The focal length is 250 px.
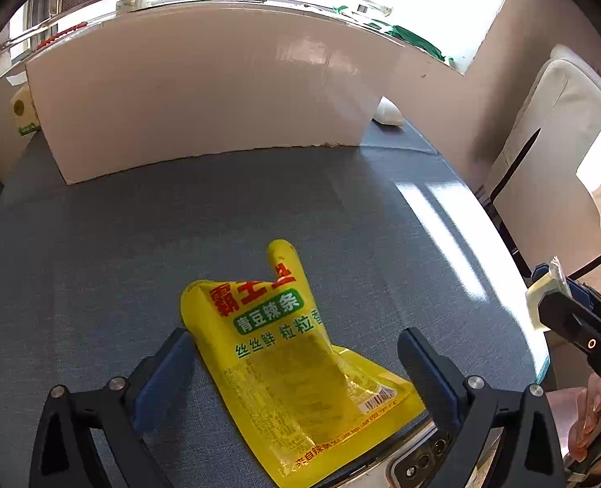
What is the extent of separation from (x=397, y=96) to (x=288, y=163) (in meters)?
0.465

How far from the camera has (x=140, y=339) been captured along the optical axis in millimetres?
102

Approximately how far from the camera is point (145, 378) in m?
0.064

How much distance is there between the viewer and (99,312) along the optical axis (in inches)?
3.99

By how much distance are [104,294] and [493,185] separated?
3.129ft

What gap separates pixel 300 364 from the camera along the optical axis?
0.093 m

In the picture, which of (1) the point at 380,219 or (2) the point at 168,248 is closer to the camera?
(2) the point at 168,248

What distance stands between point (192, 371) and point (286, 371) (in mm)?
48

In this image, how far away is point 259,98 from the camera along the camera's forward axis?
159mm

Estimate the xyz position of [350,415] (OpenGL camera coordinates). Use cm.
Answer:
(2.3, -7.5, -8.9)

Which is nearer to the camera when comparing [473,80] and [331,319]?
[331,319]

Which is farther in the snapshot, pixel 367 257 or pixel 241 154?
pixel 241 154

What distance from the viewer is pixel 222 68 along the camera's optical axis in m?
0.127

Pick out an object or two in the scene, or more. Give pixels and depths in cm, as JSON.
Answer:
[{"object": "yellow snack pouch", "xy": [286, 366], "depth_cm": 9.4}, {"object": "blue-grey table", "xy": [100, 261], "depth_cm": 11.6}]

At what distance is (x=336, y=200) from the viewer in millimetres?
188

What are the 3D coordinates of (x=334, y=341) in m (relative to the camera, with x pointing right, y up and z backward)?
(0.019, -0.053, -0.128)

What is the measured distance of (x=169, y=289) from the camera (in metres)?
0.122

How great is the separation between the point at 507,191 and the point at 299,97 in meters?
0.771
